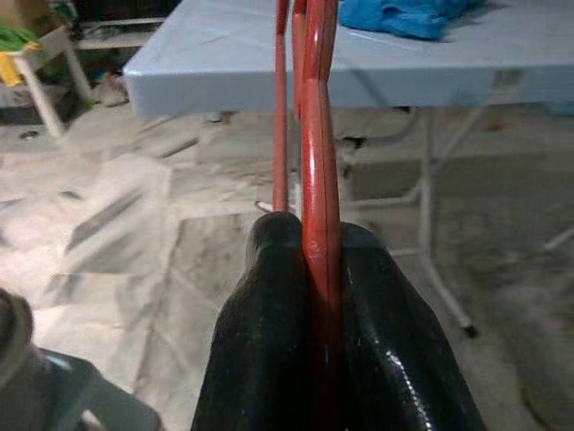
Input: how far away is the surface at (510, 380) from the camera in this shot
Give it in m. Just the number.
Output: 0.843
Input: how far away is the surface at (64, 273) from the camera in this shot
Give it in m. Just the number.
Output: 1.113
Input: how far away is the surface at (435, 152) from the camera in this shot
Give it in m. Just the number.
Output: 0.878
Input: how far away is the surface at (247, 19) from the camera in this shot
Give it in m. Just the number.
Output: 0.514
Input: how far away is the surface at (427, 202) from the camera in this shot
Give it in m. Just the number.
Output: 0.917
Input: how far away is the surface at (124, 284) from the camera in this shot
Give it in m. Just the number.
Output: 1.075
